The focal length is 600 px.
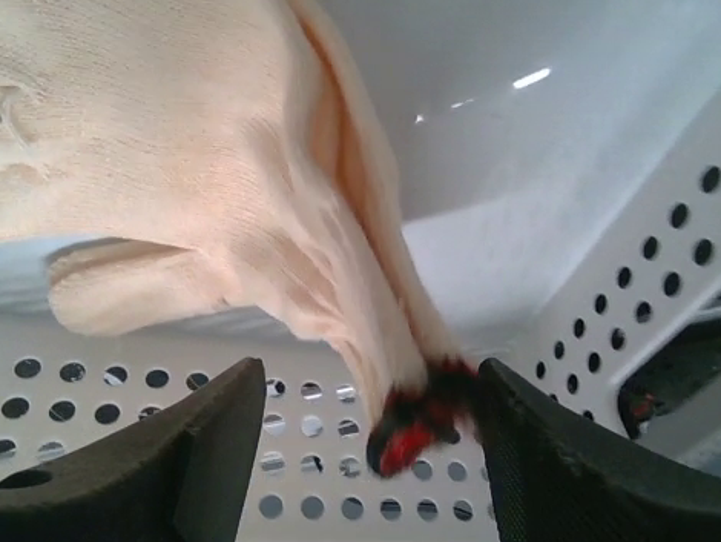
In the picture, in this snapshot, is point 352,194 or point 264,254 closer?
point 352,194

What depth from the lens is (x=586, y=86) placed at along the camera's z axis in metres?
0.170

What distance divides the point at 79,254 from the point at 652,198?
0.613 feet

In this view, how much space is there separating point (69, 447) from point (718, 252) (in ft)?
0.704

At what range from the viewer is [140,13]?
132 millimetres

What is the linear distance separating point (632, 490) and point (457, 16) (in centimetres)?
12.4

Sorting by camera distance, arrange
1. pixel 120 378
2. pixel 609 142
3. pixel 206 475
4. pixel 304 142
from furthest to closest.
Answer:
1. pixel 120 378
2. pixel 609 142
3. pixel 304 142
4. pixel 206 475

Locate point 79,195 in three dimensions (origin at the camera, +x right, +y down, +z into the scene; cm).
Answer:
(-7.9, -2.1, 17.2)

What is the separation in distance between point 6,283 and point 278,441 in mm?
111

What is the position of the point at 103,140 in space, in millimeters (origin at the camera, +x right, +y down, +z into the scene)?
(-66, -33, 157)

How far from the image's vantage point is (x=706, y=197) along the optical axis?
0.173 metres

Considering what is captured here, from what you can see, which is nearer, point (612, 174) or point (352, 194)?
point (352, 194)

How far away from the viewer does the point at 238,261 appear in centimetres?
19.0

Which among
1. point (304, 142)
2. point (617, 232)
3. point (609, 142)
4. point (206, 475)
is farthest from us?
point (617, 232)

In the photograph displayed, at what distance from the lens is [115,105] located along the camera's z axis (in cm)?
15.0

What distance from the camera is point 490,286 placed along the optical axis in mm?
232

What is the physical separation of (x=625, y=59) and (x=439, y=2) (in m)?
0.056

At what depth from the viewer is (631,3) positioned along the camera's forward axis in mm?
152

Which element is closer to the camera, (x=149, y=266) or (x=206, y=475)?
(x=206, y=475)

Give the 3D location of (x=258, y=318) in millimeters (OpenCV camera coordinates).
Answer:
(-40, 19, 239)

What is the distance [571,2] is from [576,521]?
0.128 metres

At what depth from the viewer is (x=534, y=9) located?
0.499 feet

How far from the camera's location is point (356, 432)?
0.240 m
